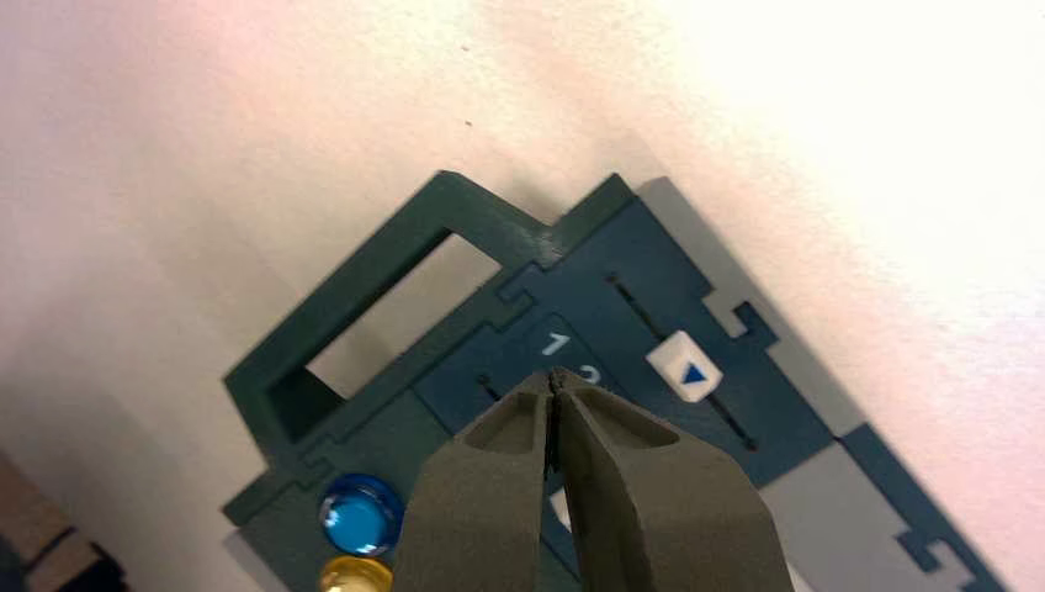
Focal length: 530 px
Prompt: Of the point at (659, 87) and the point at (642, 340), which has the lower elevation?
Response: It's the point at (659, 87).

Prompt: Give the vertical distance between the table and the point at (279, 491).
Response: It's 0.088 metres up.

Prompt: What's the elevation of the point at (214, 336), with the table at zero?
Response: It's 0.000 metres up.

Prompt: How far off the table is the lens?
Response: The camera is at 0.256 metres.

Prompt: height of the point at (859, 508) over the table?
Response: It's 0.088 metres up.

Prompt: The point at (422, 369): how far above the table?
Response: It's 0.088 metres up.

